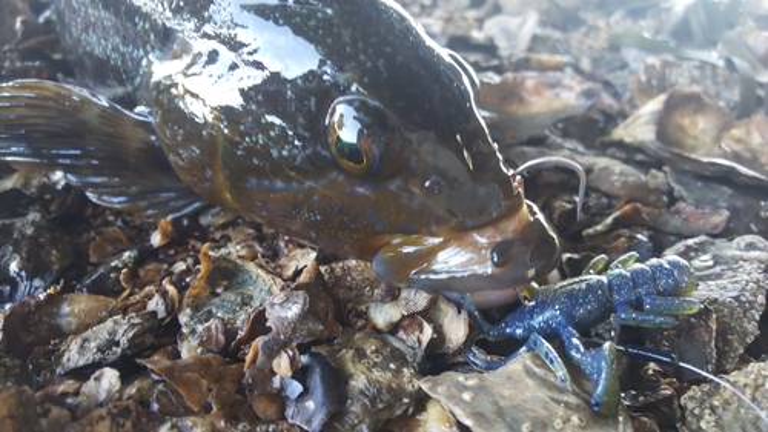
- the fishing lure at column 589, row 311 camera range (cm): 20.2
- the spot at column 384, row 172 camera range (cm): 19.5
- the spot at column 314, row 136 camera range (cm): 20.0
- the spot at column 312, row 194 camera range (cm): 20.4
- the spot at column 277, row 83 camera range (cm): 20.3
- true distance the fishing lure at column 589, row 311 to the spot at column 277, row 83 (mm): 78
